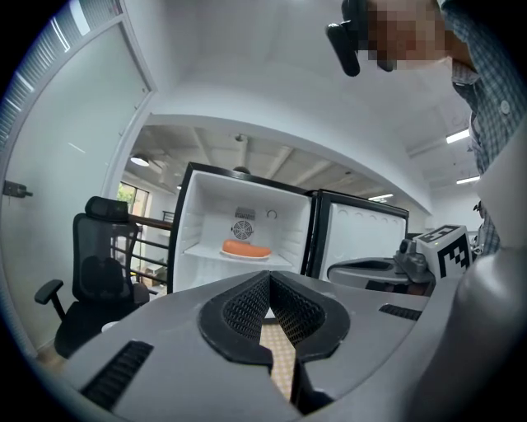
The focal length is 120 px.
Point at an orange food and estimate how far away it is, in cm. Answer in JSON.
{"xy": [231, 246], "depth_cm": 38.3}
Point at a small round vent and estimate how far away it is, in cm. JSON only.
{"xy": [242, 229], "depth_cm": 52.9}
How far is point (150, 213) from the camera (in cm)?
352.7
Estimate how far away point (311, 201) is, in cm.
40.2
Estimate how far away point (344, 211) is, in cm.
35.1
